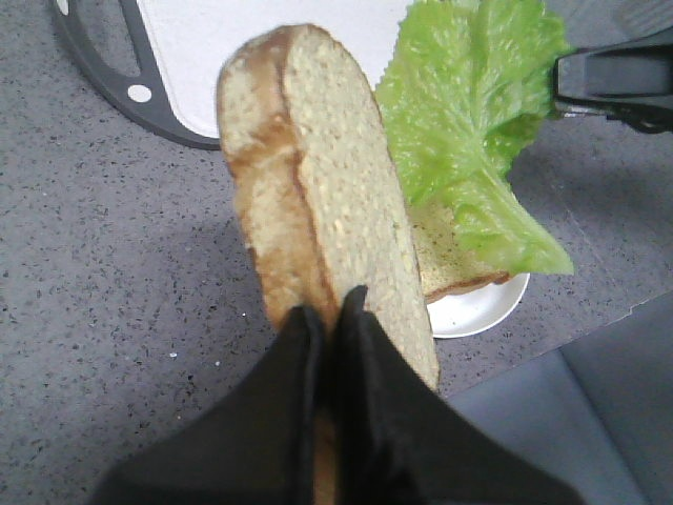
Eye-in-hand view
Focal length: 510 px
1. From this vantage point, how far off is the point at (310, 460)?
72 millimetres
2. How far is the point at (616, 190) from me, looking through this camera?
484 millimetres
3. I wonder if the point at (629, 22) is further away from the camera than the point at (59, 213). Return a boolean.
true
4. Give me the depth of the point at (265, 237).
121 millimetres
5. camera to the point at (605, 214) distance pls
462 millimetres
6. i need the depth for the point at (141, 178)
328 millimetres
